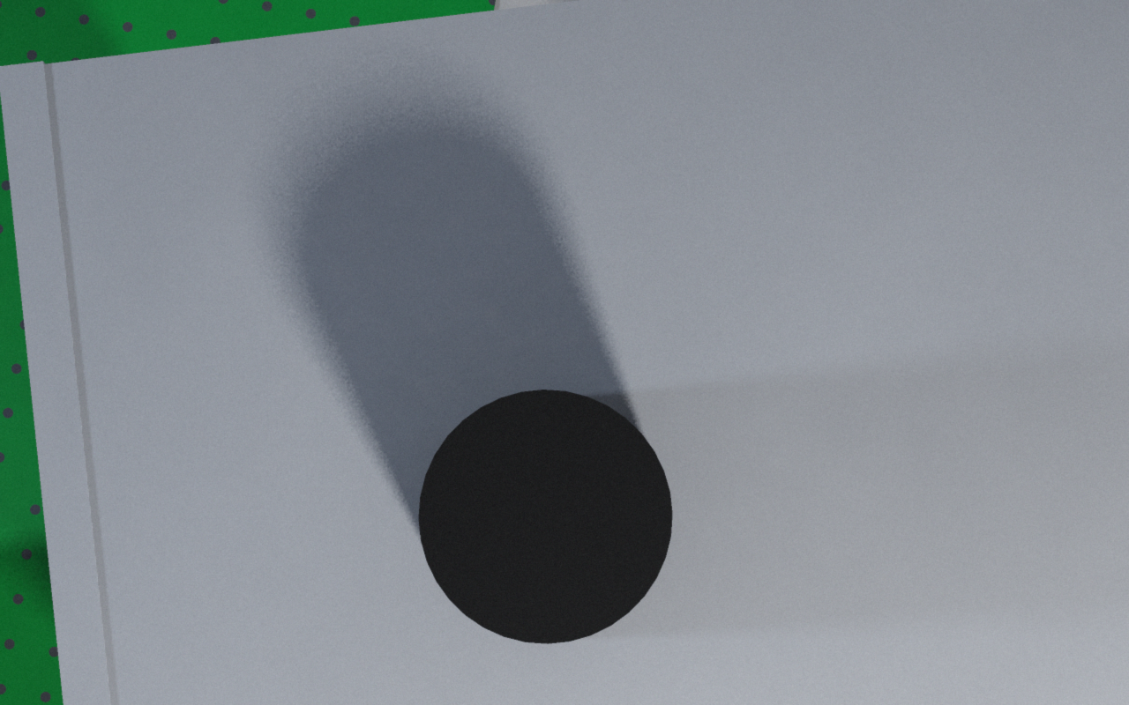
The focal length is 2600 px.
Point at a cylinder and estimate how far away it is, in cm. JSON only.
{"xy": [545, 516], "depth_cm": 47.4}
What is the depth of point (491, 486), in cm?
47.5
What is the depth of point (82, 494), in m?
0.503
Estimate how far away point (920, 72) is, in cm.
51.1
